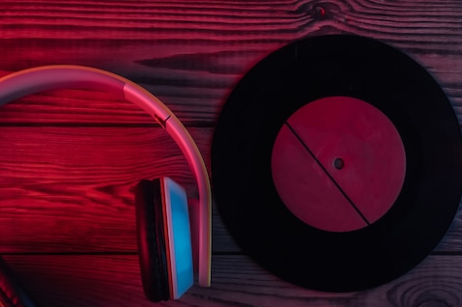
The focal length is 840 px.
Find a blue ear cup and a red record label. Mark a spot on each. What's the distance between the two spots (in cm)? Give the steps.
Blue ear cup: pixel (163, 238), depth ≈ 51.3 cm
Red record label: pixel (338, 164), depth ≈ 60.1 cm
Offset across the image ≈ 13.1 cm
Depth offset = 60.1 - 51.3 = 8.8 cm
Total distance = √(offset across the image² + depth offset²) = √(13.1² + 8.8²) = 15.8 cm
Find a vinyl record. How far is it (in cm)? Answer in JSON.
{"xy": [337, 162], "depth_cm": 60.1}
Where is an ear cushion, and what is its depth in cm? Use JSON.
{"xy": [152, 240], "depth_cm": 51.4}
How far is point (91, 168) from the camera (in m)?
0.60
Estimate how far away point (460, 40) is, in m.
0.61
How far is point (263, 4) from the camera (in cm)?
60.8
